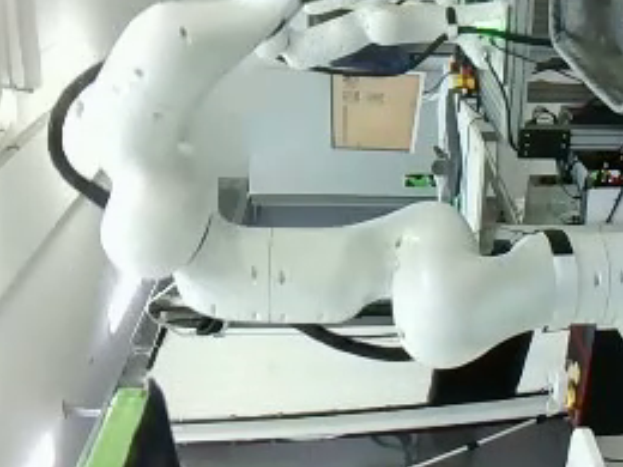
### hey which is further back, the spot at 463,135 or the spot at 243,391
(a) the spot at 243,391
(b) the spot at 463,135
(a)

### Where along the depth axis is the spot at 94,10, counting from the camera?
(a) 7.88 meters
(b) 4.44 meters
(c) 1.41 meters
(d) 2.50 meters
(b)

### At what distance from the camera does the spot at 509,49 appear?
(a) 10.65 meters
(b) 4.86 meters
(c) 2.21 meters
(c)

